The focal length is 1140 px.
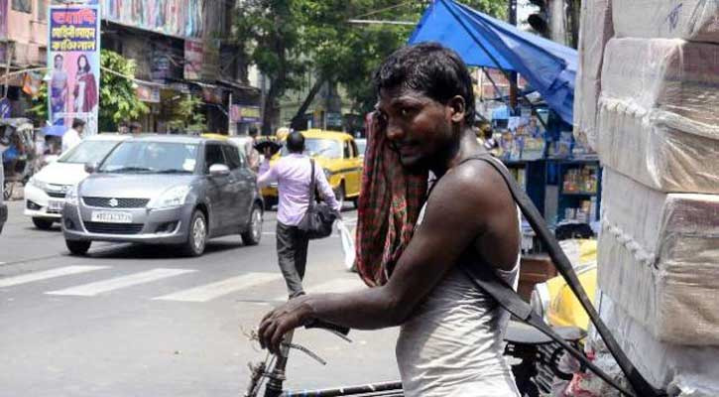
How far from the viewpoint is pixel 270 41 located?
4712 centimetres

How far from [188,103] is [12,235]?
2411cm

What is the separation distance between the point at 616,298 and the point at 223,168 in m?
12.4

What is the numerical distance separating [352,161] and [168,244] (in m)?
12.1

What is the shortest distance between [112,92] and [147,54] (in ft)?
32.4

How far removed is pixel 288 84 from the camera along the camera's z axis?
4859cm

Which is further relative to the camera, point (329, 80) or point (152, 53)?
point (329, 80)

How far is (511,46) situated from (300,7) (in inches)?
1424

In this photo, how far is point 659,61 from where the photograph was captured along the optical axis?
3.25m

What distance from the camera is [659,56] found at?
3264 mm

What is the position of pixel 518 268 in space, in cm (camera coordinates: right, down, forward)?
(39, 17, 278)

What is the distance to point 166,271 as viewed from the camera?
534 inches

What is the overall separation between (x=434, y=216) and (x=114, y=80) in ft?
101

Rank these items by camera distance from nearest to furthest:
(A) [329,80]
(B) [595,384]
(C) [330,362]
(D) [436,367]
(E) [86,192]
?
(D) [436,367] < (B) [595,384] < (C) [330,362] < (E) [86,192] < (A) [329,80]

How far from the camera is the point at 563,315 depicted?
6.20 metres

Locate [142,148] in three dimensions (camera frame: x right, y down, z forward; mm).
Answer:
(-3096, -714, 16250)

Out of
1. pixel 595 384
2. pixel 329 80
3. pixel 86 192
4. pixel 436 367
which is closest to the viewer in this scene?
pixel 436 367

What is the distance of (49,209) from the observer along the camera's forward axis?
18.1 m

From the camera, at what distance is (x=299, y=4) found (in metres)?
46.1

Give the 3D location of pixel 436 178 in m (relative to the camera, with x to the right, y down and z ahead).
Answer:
(0.19, -0.05, 2.78)

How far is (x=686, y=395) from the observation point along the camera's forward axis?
3.24 meters
